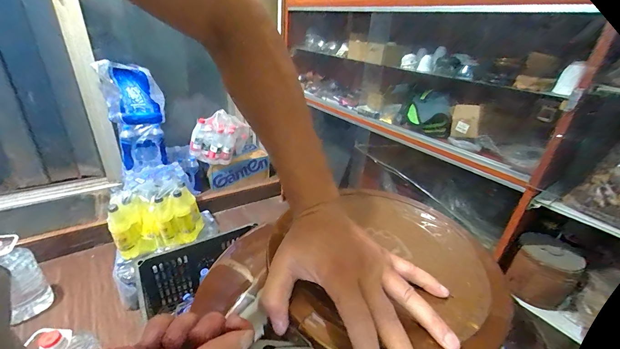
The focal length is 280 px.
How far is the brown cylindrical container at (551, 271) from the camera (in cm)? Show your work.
Edge pixels: (512, 260), (579, 285)
Actual span: about 21.7 cm
Span in pixels = sqrt((579 - 512)^2 + (285 - 260)^2) = 72 px
Distance = focal length * actual span / span in pixels = 280 * 21.7 / 72 = 84.4 cm
